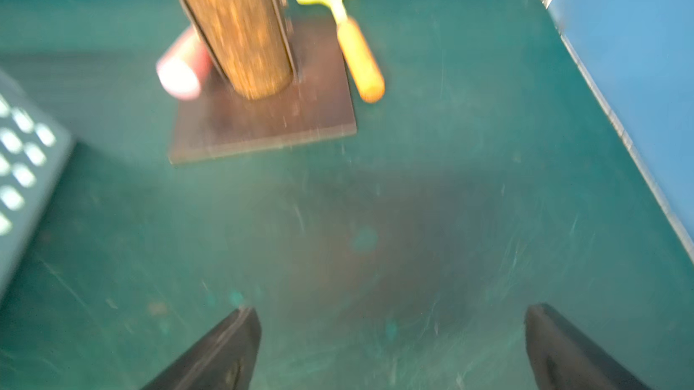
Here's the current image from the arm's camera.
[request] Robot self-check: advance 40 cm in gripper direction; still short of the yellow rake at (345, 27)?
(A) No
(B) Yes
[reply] A
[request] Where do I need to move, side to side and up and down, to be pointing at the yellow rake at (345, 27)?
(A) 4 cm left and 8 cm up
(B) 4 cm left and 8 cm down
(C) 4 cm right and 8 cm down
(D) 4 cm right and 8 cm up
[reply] A
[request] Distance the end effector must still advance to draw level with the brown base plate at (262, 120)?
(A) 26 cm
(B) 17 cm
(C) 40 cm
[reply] B
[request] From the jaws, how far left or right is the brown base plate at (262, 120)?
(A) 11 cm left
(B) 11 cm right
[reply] A
